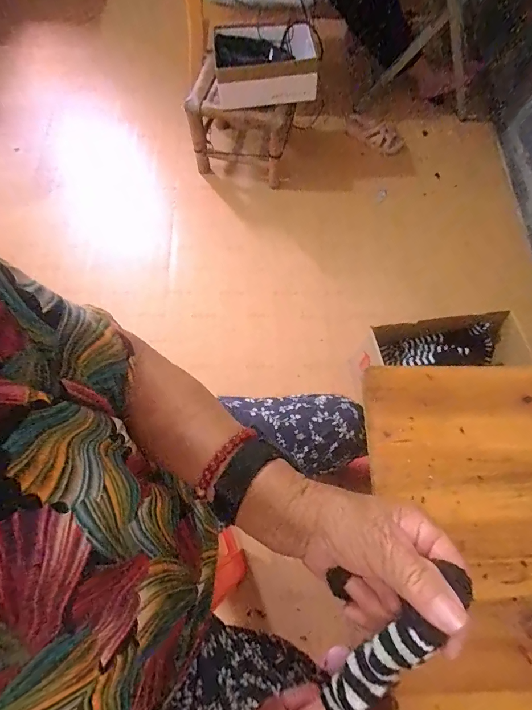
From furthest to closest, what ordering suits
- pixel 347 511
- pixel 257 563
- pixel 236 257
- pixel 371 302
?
pixel 236 257, pixel 371 302, pixel 257 563, pixel 347 511

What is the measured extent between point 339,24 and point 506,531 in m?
1.390

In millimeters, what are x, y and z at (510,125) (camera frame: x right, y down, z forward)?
(781, -734, 1183)

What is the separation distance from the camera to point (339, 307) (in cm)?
111.9

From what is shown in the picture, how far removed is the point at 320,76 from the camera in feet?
4.021

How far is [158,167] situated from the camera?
131.2cm

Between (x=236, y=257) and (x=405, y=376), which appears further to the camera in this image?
(x=236, y=257)

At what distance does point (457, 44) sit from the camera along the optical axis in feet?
3.637

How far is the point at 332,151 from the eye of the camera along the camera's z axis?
127.5cm

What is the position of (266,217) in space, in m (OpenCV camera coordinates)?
(0.003, -0.470, 1.263)

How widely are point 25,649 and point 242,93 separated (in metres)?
1.205

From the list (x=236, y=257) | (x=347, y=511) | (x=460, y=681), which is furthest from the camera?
(x=236, y=257)

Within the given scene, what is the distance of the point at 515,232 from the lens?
113.6cm

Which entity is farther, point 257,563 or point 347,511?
point 257,563

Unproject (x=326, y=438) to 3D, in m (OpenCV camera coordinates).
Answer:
(0.087, 0.120, 0.533)

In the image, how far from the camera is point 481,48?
1.103 m

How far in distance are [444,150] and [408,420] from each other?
3.657 ft

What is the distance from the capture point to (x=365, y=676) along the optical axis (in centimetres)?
22.4

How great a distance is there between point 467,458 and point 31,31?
1.820 m

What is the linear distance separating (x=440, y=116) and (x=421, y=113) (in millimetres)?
61

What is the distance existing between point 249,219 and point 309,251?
0.830 feet

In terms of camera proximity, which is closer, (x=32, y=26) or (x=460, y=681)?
(x=460, y=681)

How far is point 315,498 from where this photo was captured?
0.837ft
